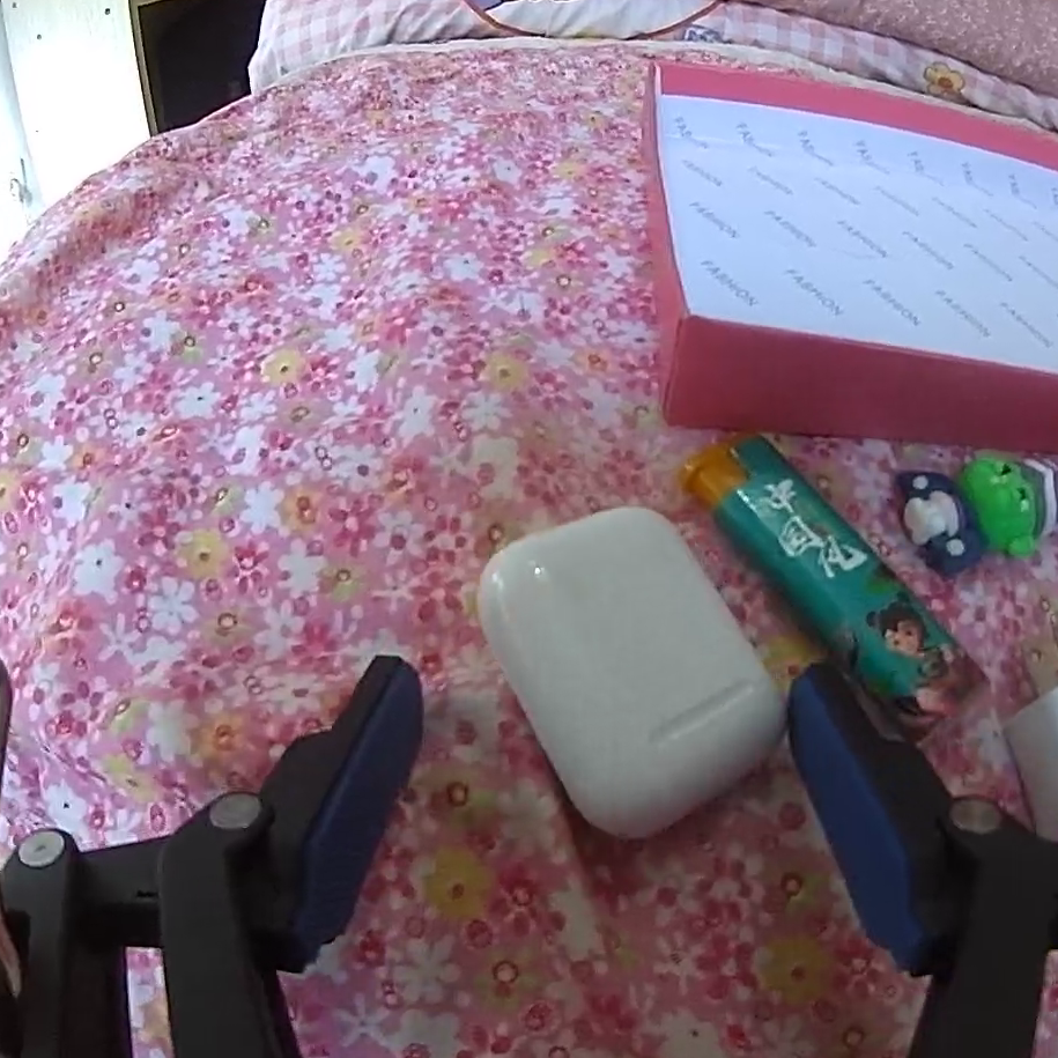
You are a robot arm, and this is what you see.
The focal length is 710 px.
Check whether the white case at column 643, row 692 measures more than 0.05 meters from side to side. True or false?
false
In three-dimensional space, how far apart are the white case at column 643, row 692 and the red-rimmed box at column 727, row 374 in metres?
0.076
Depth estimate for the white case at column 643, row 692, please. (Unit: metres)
0.106
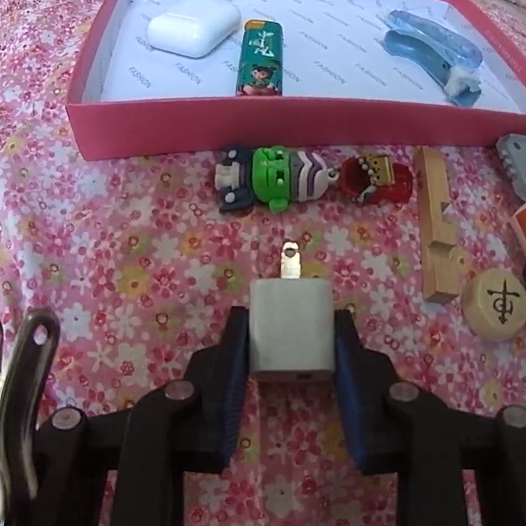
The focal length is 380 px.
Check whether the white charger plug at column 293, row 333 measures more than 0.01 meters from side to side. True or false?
true
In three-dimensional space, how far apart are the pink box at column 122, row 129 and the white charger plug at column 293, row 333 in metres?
0.102
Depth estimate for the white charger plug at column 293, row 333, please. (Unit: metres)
0.104
